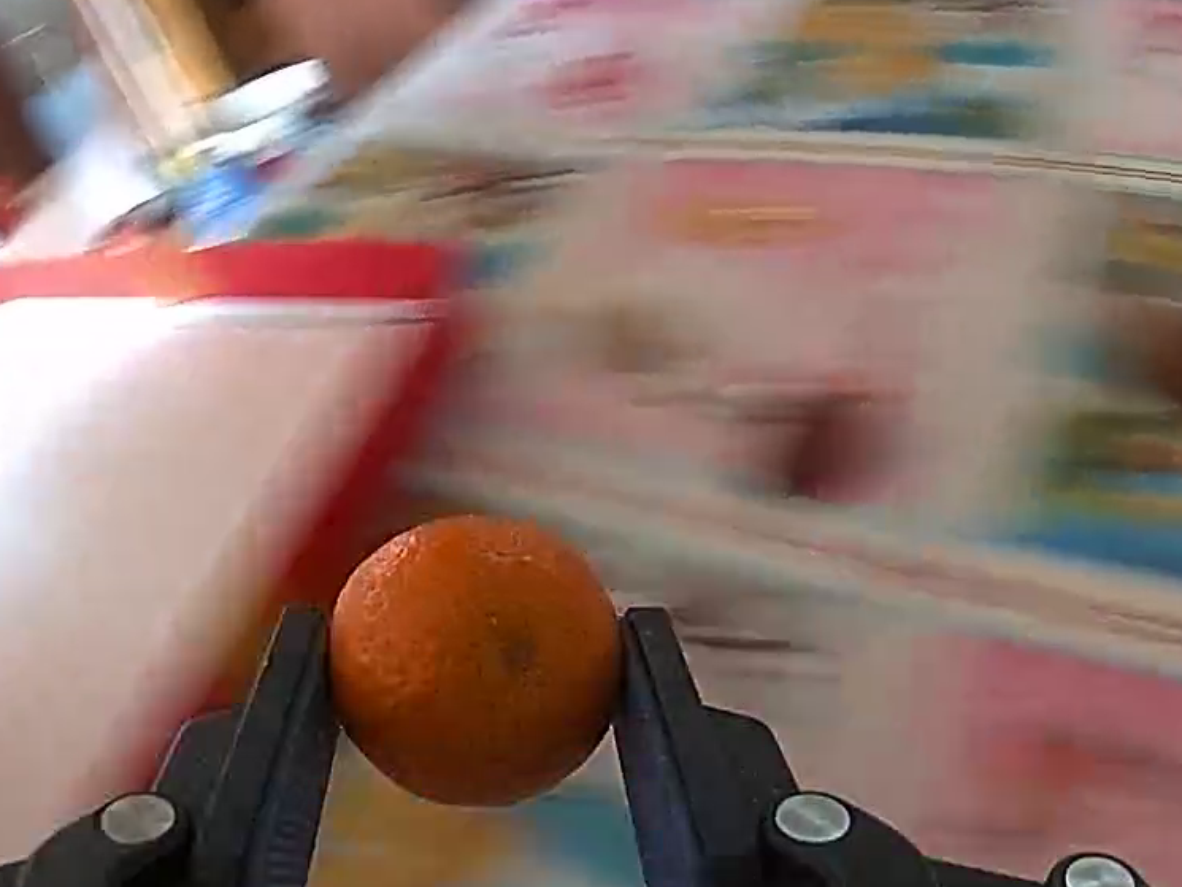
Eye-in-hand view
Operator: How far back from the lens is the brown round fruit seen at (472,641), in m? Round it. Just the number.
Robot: 0.10
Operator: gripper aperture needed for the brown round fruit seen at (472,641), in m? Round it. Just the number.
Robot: 0.03
